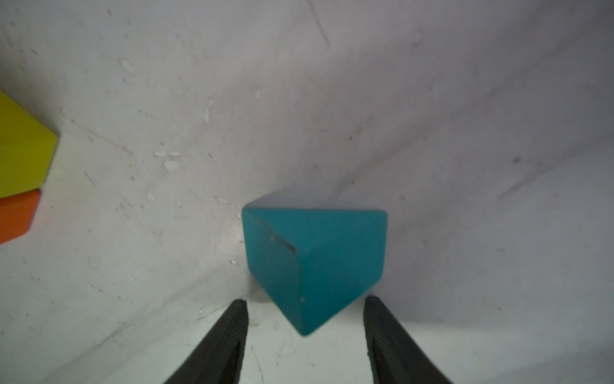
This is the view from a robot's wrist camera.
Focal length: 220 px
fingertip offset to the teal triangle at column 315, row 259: 3 millimeters to the right; 42 millimeters up; 15 millimeters back
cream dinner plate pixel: not in frame
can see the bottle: N
